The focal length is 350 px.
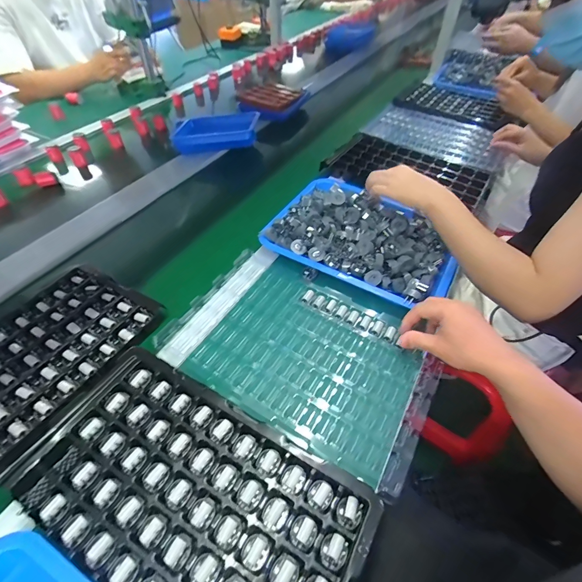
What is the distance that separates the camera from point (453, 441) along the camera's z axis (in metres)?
1.022

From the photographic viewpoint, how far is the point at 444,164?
2.776ft

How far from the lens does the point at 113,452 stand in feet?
1.274

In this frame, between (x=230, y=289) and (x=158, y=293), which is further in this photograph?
(x=158, y=293)

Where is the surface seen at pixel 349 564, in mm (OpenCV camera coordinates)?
(54, 256, 325)

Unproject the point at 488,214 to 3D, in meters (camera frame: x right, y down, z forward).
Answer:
(0.618, -0.238, 1.088)

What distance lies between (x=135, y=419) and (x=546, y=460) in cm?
48.7

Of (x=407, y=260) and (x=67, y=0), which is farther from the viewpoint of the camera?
(x=67, y=0)

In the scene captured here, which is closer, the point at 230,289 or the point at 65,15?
the point at 230,289

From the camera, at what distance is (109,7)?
1057 mm

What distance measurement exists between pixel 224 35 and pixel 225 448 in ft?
5.913

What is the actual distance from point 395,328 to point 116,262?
1106 mm

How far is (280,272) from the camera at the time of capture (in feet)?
1.984

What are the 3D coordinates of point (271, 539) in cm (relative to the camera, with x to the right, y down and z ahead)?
(-1.9, 24.5, 34.3)

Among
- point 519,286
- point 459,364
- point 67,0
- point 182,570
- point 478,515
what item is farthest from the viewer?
point 67,0

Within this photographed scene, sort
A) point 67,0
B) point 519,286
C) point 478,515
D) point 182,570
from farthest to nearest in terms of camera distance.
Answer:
point 67,0 > point 478,515 > point 519,286 > point 182,570

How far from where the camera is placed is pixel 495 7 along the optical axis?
47.1 cm

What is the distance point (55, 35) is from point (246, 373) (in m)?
1.507

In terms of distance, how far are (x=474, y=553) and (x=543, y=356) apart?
42.2cm

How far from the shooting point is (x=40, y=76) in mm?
1075

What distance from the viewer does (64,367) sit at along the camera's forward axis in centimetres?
47.3

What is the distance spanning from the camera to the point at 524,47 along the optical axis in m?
1.300

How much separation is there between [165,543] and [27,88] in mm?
1348
